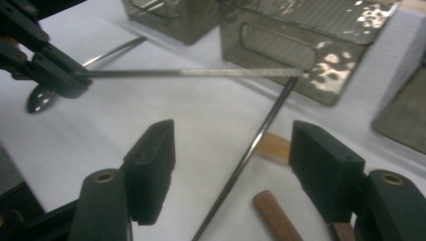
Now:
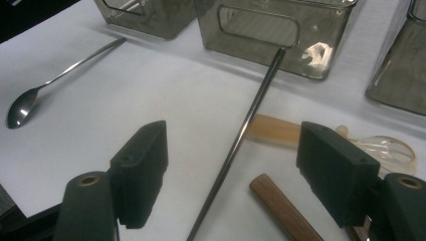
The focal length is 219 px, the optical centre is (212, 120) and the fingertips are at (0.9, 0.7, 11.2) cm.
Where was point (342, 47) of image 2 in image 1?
[354, 76]
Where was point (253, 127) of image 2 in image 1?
[262, 143]
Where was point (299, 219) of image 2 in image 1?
[296, 238]
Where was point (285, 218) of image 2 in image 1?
[283, 235]
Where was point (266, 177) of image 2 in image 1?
[269, 193]
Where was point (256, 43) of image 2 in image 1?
[273, 62]
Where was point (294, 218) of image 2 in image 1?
[291, 236]
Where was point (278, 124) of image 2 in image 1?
[286, 143]
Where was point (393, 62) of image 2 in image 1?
[402, 99]
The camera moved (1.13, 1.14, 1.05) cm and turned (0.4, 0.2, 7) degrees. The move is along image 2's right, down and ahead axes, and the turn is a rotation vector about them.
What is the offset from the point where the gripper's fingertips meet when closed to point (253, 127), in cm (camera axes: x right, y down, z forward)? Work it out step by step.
In image 1: (262, 143)
Lens distortion: small
Without the rotation = (262, 143) rotated by (-0.4, -0.2, -7) degrees = (264, 138)
Disparity in x = 264 − 253 = 11 px
Pixels from centre = 264 − 212 = 52 px
Depth = (focal length × move right − pixels from centre × move ahead) / disparity = (219 × 1.13 − 52 × 1.05) / 11 = (247.47 − 54.6) / 11 = 192.87 / 11 = 17.5 cm
Right of the camera = (x − centre x) × depth / focal length = (253 − 212) × 17.5 / 219 = 3.3 cm
Down from the camera = (y − centre y) × depth / focal length = (127 − 120) × 17.5 / 219 = 0.6 cm
Offset = (right, down, depth) − fingertips = (3.3, 0.6, 17.5) − (0.9, 0.7, 11.2) = (2.4, -0.1, 6.3) cm
If I closed now, would that point be between the fingertips? no
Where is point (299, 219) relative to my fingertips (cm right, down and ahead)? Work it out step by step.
In image 1: (296, 238)
Lens distortion: small
Without the rotation = (296, 238) rotated by (-0.4, -0.2, -7) degrees = (309, 229)
Disparity in x = 309 − 299 = 10 px
Pixels from centre = 309 − 212 = 97 px
Depth = (focal length × move right − pixels from centre × move ahead) / disparity = (219 × 1.13 − 97 × 1.05) / 10 = (247.47 − 101.85) / 10 = 145.62 / 10 = 14.6 cm
Right of the camera = (x − centre x) × depth / focal length = (299 − 212) × 14.6 / 219 = 5.8 cm
Down from the camera = (y − centre y) × depth / focal length = (219 − 120) × 14.6 / 219 = 6.6 cm
Offset = (right, down, depth) − fingertips = (5.8, 6.6, 14.6) − (0.9, 0.7, 11.2) = (4.9, 5.9, 3.4) cm
If I closed now, would that point be between the fingertips? no
